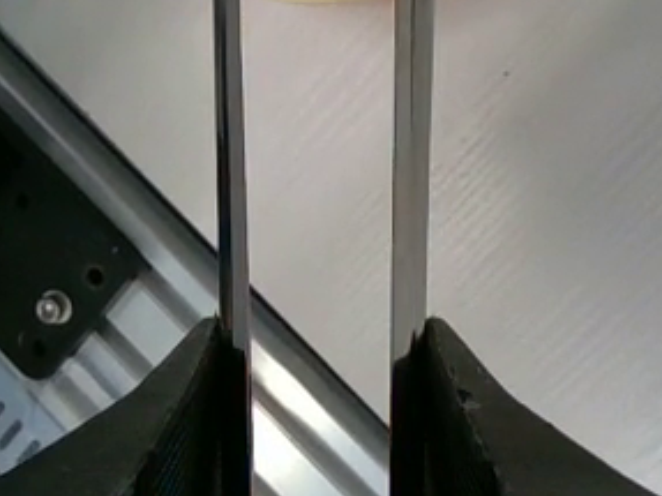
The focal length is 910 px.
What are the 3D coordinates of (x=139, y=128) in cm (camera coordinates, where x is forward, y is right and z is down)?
(32.6, -6.9, -4.3)

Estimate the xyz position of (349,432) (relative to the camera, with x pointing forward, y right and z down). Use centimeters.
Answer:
(32.5, 0.7, 6.5)

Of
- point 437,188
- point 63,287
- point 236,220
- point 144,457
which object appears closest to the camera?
point 144,457

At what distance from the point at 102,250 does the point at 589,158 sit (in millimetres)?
174

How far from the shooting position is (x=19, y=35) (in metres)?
0.33

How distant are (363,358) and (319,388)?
21 millimetres

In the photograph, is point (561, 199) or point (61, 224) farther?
point (61, 224)

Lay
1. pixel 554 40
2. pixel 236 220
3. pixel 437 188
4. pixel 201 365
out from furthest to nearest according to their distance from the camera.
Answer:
pixel 236 220 → pixel 437 188 → pixel 554 40 → pixel 201 365

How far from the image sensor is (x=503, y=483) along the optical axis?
8.1 centimetres

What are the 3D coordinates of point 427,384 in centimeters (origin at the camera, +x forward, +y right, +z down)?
(12.0, 1.3, 1.8)

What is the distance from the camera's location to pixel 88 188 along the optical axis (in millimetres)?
334

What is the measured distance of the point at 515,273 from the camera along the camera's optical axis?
0.29m

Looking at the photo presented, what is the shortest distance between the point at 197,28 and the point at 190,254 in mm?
81

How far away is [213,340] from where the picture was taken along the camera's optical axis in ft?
0.42

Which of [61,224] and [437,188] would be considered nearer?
[437,188]

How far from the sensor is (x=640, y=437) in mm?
291

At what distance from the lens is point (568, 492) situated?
0.08 m

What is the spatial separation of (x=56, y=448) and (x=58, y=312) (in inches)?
10.29

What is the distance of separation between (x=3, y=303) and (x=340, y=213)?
140 millimetres

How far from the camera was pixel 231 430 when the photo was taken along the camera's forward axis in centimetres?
12.4

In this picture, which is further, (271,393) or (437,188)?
(271,393)

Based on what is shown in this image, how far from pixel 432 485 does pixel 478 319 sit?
7.57 inches

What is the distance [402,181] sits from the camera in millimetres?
293
